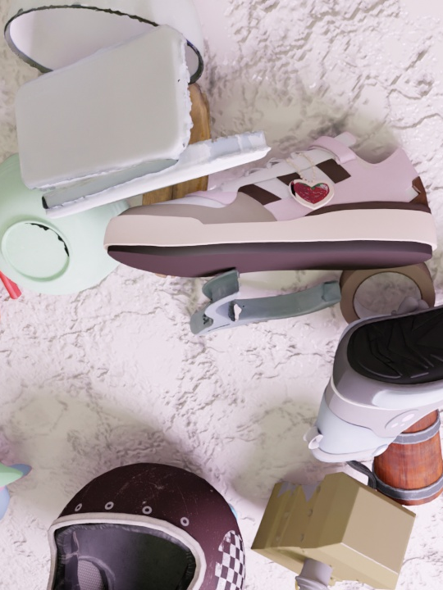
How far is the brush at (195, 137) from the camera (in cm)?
70.3
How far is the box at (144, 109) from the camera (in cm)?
60.2
